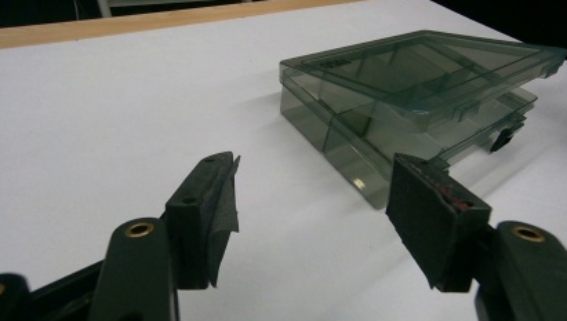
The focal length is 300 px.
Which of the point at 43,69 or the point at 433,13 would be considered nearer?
the point at 43,69

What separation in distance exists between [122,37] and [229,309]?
319mm

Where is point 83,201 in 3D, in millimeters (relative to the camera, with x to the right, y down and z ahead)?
(-123, 25, 181)

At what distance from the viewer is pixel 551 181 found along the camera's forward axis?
257 millimetres

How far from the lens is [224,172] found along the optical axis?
88 mm

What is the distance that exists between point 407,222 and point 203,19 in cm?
41.0

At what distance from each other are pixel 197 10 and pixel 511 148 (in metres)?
0.428

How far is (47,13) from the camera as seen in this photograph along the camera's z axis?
128.5cm

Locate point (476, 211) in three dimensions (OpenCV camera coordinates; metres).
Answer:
(0.044, 0.012, 0.068)

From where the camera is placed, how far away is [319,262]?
0.577 feet

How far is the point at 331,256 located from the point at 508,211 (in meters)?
0.151

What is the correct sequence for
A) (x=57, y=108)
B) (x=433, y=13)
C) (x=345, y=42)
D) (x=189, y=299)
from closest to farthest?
(x=189, y=299), (x=57, y=108), (x=345, y=42), (x=433, y=13)

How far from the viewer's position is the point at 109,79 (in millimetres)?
275

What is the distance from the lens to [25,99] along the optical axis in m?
0.238

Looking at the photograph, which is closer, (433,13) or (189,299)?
(189,299)

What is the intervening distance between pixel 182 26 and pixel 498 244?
397mm

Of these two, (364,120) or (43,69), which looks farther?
(43,69)

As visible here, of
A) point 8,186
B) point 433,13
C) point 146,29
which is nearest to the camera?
point 8,186

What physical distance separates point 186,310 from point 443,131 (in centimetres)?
23.1

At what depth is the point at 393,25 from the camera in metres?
0.477

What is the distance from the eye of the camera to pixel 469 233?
7.0 cm

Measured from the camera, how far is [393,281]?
0.174 m

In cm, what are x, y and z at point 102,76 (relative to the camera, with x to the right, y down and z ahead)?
(-16.8, -7.9, 27.6)
